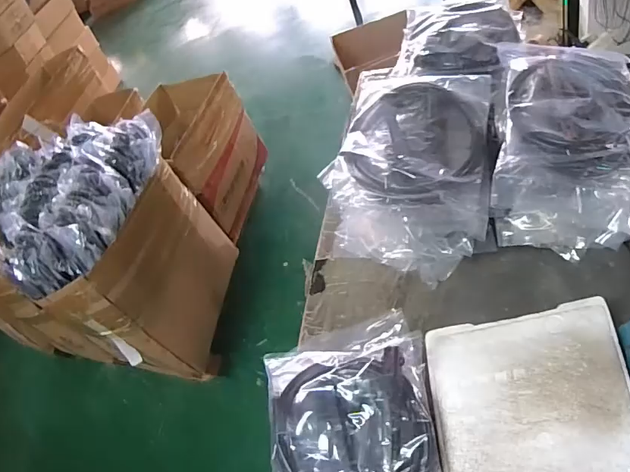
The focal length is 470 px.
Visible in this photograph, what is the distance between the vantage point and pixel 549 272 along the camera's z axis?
711 millimetres

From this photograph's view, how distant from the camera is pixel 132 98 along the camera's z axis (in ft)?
6.26

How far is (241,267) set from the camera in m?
2.02

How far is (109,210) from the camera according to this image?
1.19 meters

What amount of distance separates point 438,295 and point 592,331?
0.28 metres

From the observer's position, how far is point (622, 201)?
595 mm

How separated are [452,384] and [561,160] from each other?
14.86 inches

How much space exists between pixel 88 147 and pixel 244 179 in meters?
0.80

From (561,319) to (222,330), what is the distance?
4.931ft

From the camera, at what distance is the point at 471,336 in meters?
0.67

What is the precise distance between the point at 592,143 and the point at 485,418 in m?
0.43

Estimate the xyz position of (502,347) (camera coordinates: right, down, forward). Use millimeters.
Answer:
(271, 170, 640)

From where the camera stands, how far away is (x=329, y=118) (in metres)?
2.38

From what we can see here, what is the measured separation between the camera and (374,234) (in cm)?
83.3

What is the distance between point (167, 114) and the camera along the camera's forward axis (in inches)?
83.11

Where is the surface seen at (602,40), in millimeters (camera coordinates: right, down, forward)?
(675, -486, 902)

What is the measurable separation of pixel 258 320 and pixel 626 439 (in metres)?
1.52

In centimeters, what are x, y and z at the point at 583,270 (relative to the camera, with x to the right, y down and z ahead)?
(44.2, 6.4, 68.5)
